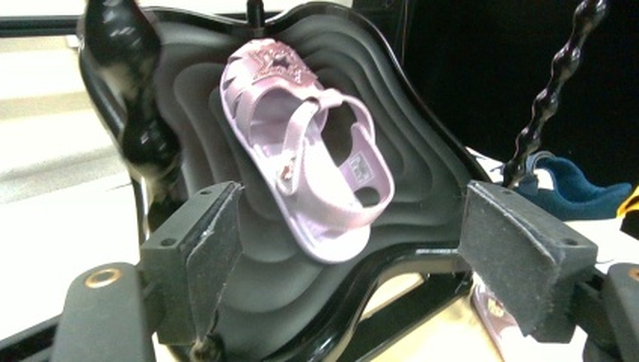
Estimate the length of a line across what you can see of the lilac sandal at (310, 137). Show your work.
True span ≈ 16.5 cm
Edge pixels: (254, 41), (368, 237)
Span in the image = √((368 − 254)² + (237 − 41)²) = 227 px
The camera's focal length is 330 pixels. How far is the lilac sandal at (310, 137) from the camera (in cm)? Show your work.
Distance from the camera = focal length × true span / span in the image = 330 × 16.5 / 227 = 24.0 cm
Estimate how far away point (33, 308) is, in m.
0.289
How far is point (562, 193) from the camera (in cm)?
36.2
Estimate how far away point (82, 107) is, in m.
1.165
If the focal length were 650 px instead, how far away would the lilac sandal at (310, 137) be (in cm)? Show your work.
Distance from the camera = focal length × true span / span in the image = 650 × 16.5 / 227 = 47.2 cm
